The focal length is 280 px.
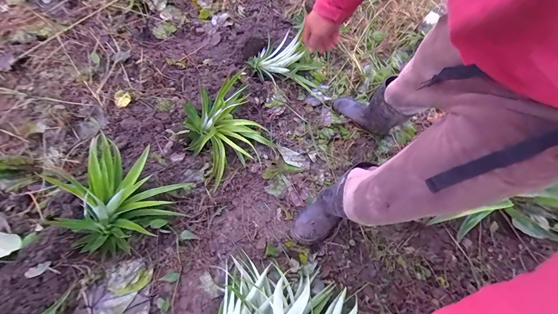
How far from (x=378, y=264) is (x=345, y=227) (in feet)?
0.499

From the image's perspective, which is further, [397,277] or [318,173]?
[318,173]

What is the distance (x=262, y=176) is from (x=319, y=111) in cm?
42.6

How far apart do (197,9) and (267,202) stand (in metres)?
1.081

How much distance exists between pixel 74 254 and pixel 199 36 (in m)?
1.094

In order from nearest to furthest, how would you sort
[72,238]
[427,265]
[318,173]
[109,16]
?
[72,238]
[427,265]
[318,173]
[109,16]

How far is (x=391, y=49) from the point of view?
1.454 metres

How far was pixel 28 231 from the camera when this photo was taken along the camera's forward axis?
0.844 metres

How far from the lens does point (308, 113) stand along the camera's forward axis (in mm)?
1242

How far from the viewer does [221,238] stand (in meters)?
0.914

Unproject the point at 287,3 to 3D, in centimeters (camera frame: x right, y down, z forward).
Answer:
(5.0, -90.7, 167.5)

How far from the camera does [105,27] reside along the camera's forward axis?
4.101ft

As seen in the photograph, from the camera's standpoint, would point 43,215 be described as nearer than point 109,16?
Yes

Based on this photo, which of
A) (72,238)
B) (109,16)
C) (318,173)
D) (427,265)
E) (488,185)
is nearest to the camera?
(488,185)

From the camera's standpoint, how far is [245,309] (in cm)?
73.8

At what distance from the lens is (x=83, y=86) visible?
1.103 meters

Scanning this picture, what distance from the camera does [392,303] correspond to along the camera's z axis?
85.9 centimetres

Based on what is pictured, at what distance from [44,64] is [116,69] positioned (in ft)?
0.790

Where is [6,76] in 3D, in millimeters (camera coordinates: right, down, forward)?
(-1002, -294, 1044)

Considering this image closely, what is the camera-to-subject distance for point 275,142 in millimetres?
1157

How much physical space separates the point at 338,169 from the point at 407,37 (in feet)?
2.718

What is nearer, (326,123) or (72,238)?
(72,238)

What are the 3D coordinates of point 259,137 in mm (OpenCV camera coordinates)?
(-77, -79, 1131)
